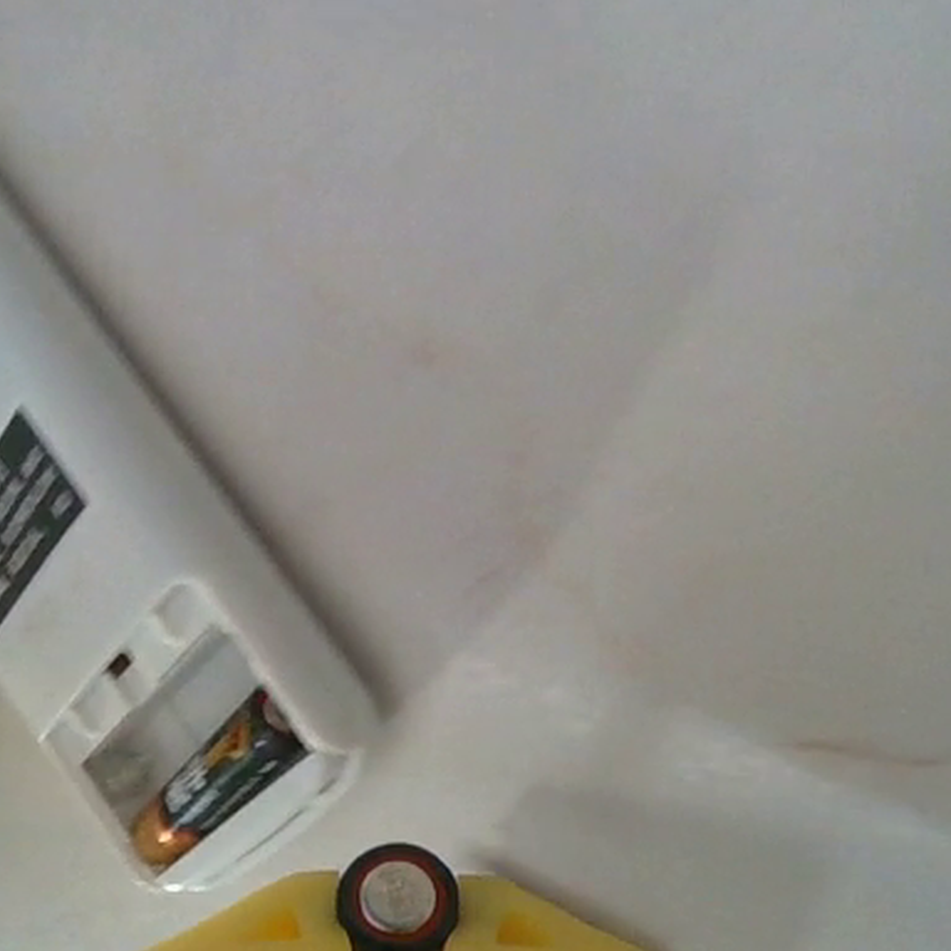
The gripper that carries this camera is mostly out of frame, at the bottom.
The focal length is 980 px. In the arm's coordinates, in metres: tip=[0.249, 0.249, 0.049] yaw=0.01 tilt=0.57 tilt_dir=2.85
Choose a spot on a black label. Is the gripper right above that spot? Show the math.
Black label: pixel (26, 503)
Going straight down, the gripper lands at: (563, 768)
Offset right in the picture ≈ -0.075 m
Offset up in the picture ≈ 0.030 m
Picture right, in the arm's axes = (cos(yaw), sin(yaw)) = (cos(0.01), sin(0.01)) = (1.000, 0.010)
Picture up, in the arm's axes = (-sin(yaw), cos(yaw)) = (-0.010, 1.000)
Move = offset right × picture right + offset up × picture up = -0.075 × (1.000, 0.010) + 0.030 × (-0.010, 1.000) = (-0.075, 0.029) m
Target = tip + move = (0.249, 0.249) + (-0.075, 0.029) = (0.174, 0.278) m
Distance to move = √((-0.075)² + 0.029²) = 0.080 m
Lined up (within 0.02 m)? 0.080 ≥ 0.02, so no
